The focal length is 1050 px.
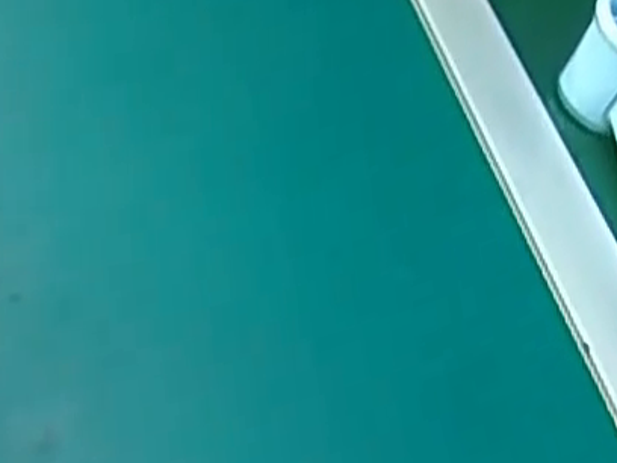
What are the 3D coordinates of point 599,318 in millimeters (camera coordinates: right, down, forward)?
(124, 37, 447)

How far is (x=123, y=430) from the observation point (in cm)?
36.6

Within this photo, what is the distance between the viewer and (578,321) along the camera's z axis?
0.44 m

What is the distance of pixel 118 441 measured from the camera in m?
0.36

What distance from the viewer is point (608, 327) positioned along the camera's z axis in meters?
0.45

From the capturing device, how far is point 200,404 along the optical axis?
37.0 cm

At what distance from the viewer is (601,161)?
0.52 meters

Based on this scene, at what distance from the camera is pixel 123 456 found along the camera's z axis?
0.36 meters

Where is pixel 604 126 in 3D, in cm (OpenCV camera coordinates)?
(14.2, -5.0, 50.4)

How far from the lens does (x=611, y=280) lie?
1.538 ft

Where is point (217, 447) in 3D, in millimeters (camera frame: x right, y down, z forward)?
(-32, 75, 364)

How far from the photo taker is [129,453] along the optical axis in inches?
14.22
